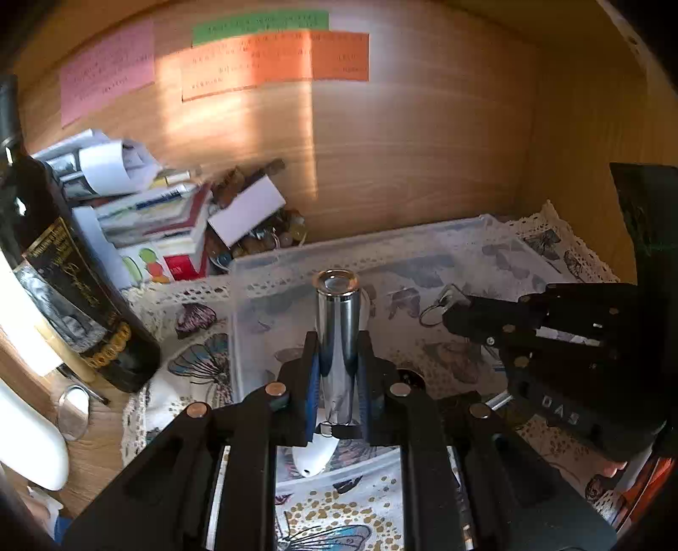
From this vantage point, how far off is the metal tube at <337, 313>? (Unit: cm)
9.1

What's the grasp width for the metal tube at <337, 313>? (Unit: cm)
1.5

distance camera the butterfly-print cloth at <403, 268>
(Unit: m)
0.281

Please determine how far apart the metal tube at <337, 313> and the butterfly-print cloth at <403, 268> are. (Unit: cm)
20.3

